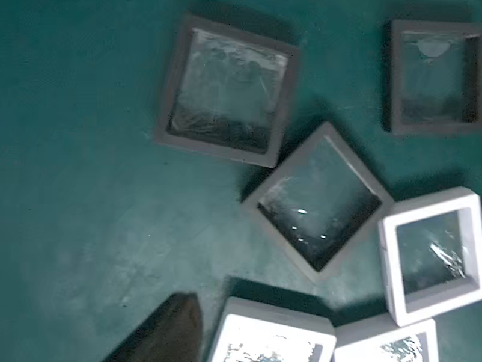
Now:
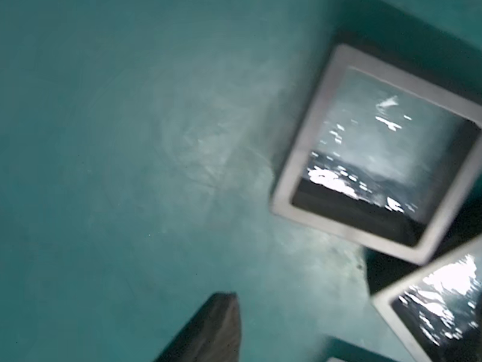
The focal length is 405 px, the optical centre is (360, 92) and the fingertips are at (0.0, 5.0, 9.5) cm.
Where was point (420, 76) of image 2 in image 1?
[243, 29]
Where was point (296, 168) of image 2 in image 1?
[164, 103]
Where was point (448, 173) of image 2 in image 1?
[276, 96]
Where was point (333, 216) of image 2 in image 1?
[199, 139]
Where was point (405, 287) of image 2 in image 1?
[265, 190]
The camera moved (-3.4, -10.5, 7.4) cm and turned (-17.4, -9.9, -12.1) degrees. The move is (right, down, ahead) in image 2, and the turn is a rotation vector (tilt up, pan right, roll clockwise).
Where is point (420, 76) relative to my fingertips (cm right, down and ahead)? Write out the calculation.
In image 1: (243, 29)
Lens distortion: small
Corrected for the turn = (243, 29) rotated by (17.4, 9.9, 12.1) degrees = (338, -121)
Shift in y = -121 - 76 = -197 px
Pixels from centre = -121 - 92 = -213 px
Depth = (focal length · move down - pixels from centre · move ahead) / shift = (405 · (-10.5) - (-213) · 7.4) / (-197) = (-4252.5 - (-1576.2)) / (-197) = -2676.3 / (-197) = 13.6 cm
Right of the camera = (x - centre x) · depth / focal length = (420 - 360) · 13.6 / 405 = 2.0 cm
Down from the camera = (y - centre y) · depth / focal length = (76 - 92) · 13.6 / 405 = -0.5 cm
From the fingertips = (right, down, depth) - fingertips = (2.0, -0.5, 13.6) - (0.0, 5.0, 9.5) = (2.0, -5.5, 4.1) cm
Between the fingers? no
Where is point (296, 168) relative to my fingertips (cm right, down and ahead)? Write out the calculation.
In image 1: (164, 103)
Lens distortion: small
Corrected for the turn = (164, 103) rotated by (17.4, 9.9, 12.1) degrees = (252, -53)
Shift in y = -53 - 168 = -221 px
Pixels from centre = -53 - 92 = -145 px
Depth = (focal length · move down - pixels from centre · move ahead) / shift = (405 · (-10.5) - (-145) · 7.4) / (-221) = (-4252.5 - (-1073)) / (-221) = -3179.5 / (-221) = 14.4 cm
Right of the camera ≈ -2.3 cm
Down from the camera ≈ 2.5 cm
From the fingertips = (right, down, depth) - fingertips = (-2.3, 2.5, 14.4) - (0.0, 5.0, 9.5) = (-2.3, -2.5, 4.9) cm
Between the fingers? no
